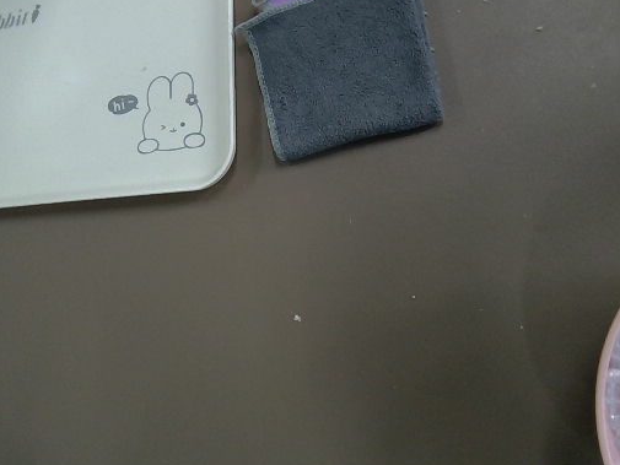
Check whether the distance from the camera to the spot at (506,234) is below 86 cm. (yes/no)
Yes
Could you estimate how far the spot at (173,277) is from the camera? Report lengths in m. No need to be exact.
0.44 m
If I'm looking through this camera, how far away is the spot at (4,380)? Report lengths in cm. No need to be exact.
47 cm
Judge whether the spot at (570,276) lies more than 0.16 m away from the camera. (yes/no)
Yes
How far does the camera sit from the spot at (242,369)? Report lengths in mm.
413 mm
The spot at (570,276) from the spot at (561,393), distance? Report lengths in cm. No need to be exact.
7 cm
